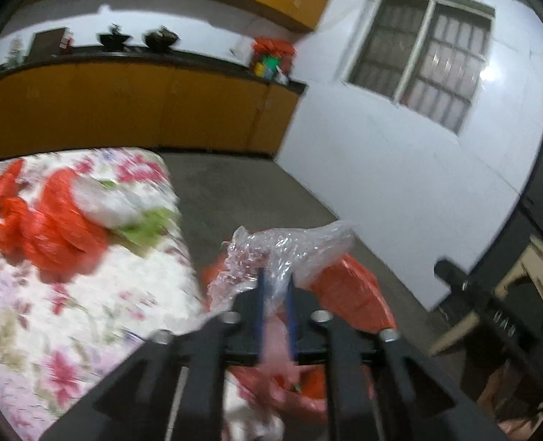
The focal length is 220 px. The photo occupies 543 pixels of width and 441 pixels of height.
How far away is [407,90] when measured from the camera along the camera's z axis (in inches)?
47.84

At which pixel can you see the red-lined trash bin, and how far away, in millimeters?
(351, 284), 362 millimeters

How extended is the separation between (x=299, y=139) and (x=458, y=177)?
4.576 feet

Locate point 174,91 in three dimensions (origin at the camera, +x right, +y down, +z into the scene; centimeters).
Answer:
(-69.9, -93.2, 128.9)

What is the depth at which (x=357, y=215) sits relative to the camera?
153.8 cm

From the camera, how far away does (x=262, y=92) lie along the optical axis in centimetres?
164.2

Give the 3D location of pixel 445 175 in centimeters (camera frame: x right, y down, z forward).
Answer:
(102.3, -26.6, 98.9)

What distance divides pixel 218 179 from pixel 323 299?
133.3 cm

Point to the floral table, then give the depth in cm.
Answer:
(95, 309), 15.6 cm

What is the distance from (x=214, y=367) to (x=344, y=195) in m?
1.680

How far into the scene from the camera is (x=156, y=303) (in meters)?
0.195

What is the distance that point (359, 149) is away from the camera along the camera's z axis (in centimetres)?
146.7

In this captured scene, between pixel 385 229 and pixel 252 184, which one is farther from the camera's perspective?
pixel 252 184

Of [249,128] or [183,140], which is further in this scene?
[249,128]

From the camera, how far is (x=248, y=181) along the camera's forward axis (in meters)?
1.677

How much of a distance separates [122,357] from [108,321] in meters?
0.041

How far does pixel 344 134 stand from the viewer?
155.2cm

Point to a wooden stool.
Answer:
(521, 273)

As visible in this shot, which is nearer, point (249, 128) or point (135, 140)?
point (135, 140)

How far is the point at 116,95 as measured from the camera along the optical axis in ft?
3.462
